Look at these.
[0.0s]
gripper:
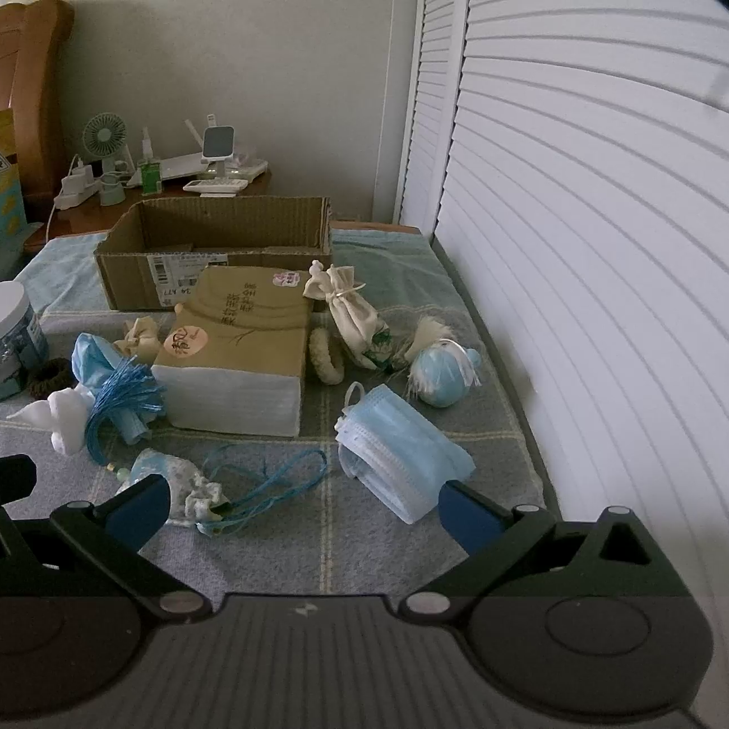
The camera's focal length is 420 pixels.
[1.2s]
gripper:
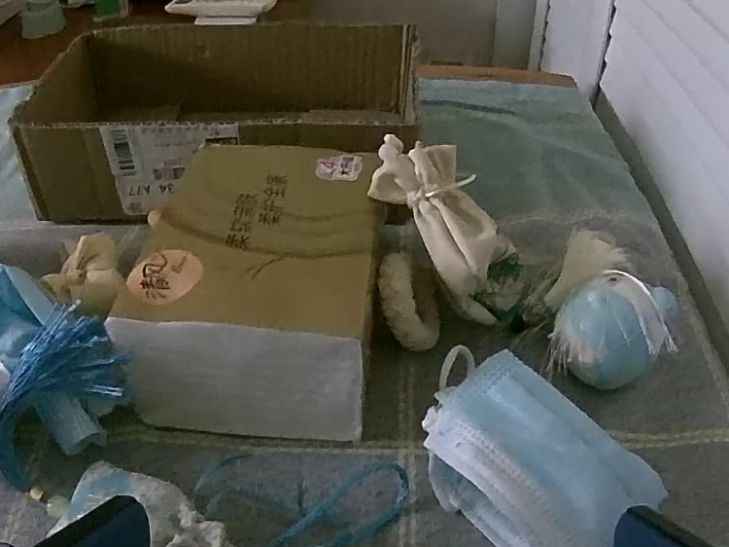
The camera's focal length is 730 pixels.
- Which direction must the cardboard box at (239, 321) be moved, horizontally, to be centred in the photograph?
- right
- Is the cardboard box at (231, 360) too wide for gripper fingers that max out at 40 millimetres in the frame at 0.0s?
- yes
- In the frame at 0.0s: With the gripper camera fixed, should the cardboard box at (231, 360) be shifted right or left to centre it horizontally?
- right
